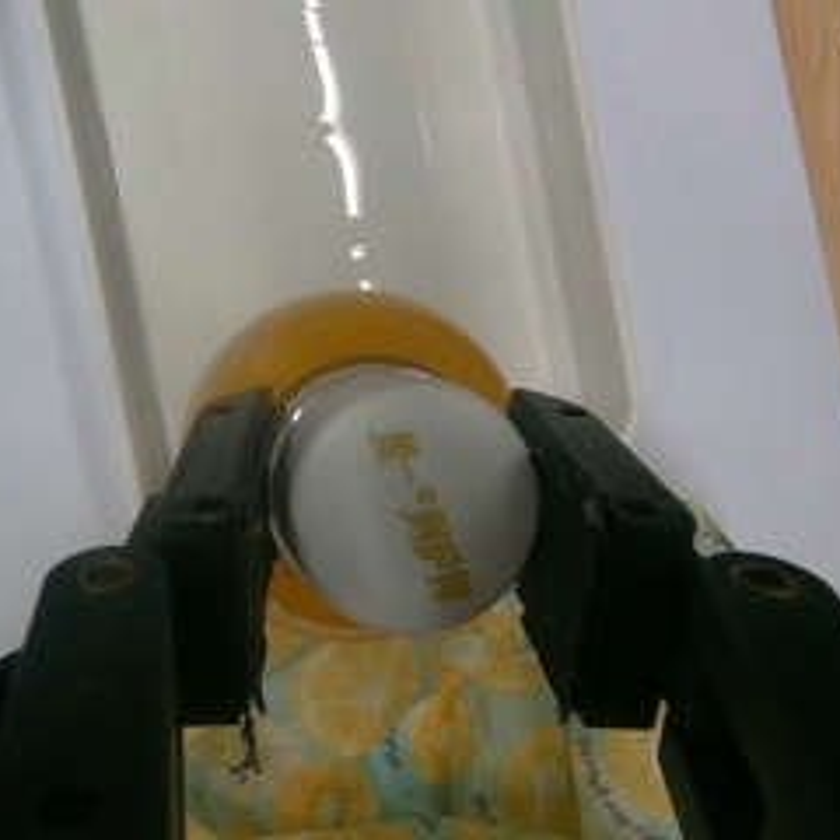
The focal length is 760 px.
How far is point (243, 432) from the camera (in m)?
0.094
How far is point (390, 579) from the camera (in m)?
0.089
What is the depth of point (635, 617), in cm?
7.8
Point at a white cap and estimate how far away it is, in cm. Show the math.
Pixel: (404, 481)
Edge pixels: (277, 460), (529, 544)
Apparent span = sqrt((529 - 277)^2 + (544 - 460)^2) = 266 px
Actual span: about 3.2 cm
Distance from the camera = focal length * actual span / apparent span = 760 * 3.2 / 266 = 9.1 cm
